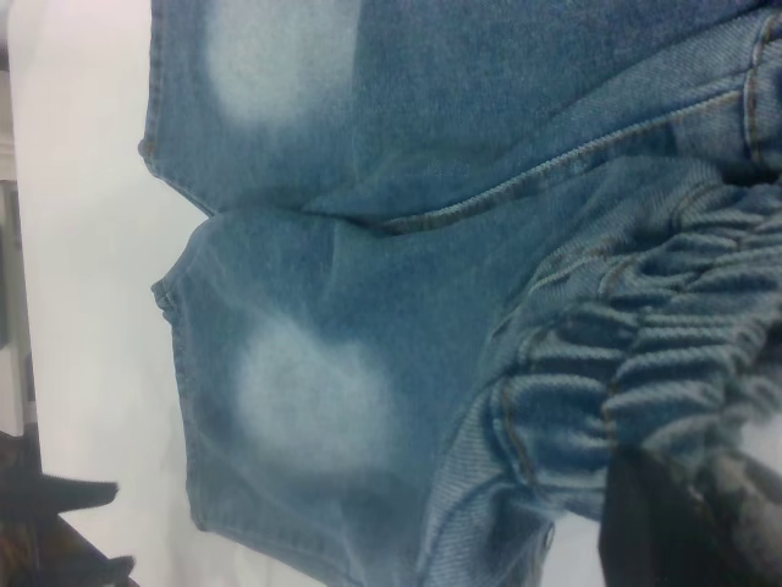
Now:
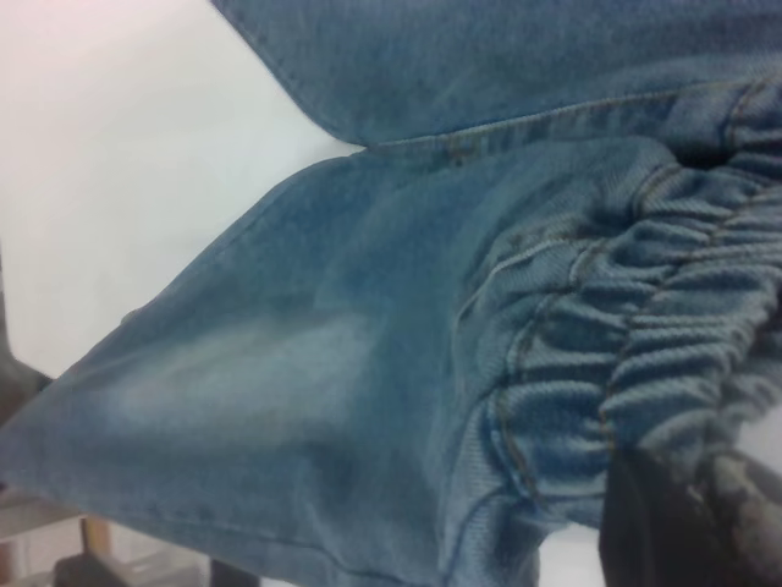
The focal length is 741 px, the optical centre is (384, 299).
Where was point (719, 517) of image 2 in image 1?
on the gripper
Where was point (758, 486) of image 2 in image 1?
on the gripper
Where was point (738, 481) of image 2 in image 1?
on the gripper
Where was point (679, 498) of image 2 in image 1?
on the gripper
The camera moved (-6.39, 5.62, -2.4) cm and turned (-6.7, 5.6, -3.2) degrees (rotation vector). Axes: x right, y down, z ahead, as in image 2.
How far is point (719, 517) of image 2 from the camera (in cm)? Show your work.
Same point in image 1: it moves with the camera, so can't triangulate
Depth ~ 11.8 cm
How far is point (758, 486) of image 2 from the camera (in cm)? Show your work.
Same point in image 1: it moves with the camera, so can't triangulate
Depth ~ 10.9 cm
